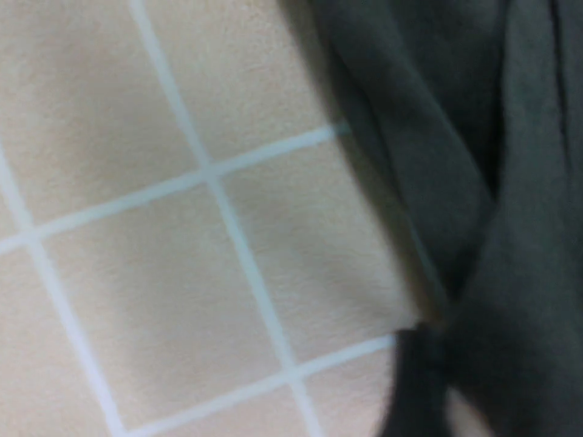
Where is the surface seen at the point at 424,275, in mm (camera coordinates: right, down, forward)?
(29, 13, 119)

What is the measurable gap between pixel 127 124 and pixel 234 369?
5.6cm

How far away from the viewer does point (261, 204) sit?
0.12 meters

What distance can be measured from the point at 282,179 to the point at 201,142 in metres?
0.02

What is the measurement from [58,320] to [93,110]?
0.145 feet

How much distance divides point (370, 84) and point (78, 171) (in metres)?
0.06

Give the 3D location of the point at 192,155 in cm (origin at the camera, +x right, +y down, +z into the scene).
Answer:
(-2.0, -1.3, 11.4)

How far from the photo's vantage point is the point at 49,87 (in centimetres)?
11.2

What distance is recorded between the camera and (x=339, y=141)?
115mm

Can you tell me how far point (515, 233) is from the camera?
0.371ft

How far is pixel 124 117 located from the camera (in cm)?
11.3

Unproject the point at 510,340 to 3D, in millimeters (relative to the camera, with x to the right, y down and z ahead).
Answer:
(46, 26, 113)

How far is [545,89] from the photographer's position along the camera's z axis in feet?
0.37

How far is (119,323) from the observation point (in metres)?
0.12

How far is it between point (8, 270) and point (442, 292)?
3.58 inches

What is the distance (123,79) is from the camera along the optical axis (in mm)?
112

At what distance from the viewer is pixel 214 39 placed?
11.0cm

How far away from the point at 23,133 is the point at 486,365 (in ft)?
0.35
